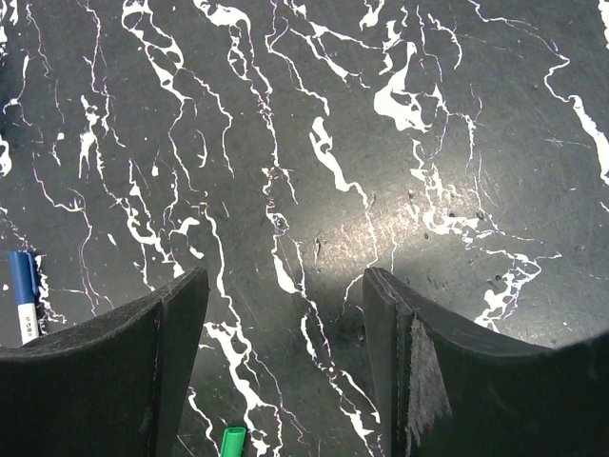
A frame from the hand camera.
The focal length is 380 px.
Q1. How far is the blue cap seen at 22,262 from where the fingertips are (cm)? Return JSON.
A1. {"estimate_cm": 24.2}

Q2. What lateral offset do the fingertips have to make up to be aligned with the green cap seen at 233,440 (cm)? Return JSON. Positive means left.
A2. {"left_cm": 3.7}

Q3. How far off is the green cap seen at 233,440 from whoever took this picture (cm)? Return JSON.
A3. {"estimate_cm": 23.1}

